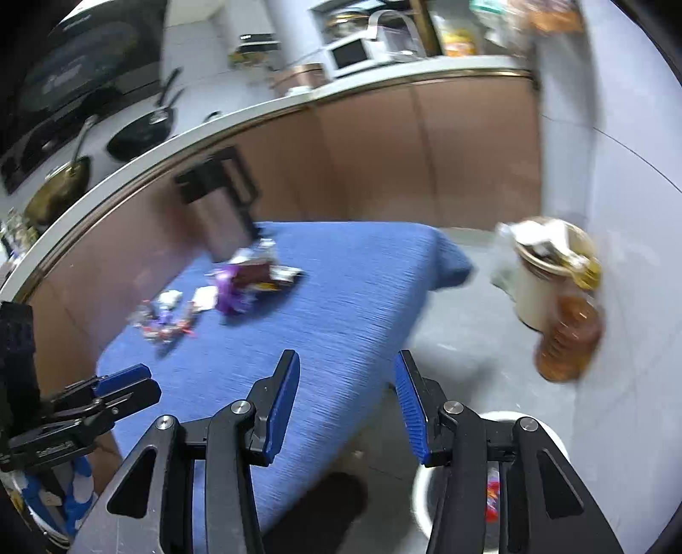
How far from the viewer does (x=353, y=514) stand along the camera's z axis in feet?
1.473

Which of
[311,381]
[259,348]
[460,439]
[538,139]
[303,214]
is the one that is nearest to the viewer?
[460,439]

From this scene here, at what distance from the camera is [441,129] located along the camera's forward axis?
0.790m

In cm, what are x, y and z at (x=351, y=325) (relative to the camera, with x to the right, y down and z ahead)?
(0.5, 4.1, 30.1)

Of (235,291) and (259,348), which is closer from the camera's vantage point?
(259,348)

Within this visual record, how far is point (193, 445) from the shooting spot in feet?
0.197

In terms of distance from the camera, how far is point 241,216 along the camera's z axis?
1.820ft

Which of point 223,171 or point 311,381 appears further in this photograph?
point 223,171

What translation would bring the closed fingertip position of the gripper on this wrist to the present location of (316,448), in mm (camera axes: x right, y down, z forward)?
(-29, 109, 80)

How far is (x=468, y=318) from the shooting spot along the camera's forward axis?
81.2cm

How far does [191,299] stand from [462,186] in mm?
987

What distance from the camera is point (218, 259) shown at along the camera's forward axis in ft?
1.899

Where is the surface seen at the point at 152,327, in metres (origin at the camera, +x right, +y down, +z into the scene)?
(-0.339, 0.066, 0.365)

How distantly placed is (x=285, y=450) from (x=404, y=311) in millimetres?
211

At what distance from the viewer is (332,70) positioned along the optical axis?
1196 mm

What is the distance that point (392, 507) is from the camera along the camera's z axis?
0.448 meters

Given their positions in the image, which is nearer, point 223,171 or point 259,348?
point 259,348

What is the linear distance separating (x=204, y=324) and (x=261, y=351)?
0.528 feet

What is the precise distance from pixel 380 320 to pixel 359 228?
0.800ft

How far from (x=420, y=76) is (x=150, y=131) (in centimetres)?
96.2

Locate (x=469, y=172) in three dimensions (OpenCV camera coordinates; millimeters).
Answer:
(469, -446, 853)

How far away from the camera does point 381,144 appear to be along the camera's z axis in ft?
3.132

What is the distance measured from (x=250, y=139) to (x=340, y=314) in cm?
75.9

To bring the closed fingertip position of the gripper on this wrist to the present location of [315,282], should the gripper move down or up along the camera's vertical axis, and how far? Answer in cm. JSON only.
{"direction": "up", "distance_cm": 4.7}

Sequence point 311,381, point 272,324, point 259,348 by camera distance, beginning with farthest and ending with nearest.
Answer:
point 272,324, point 259,348, point 311,381

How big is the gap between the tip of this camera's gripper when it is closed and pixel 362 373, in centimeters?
14.2

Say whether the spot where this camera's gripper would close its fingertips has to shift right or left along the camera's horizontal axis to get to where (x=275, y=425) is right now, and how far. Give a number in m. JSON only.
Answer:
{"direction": "left", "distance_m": 0.024}
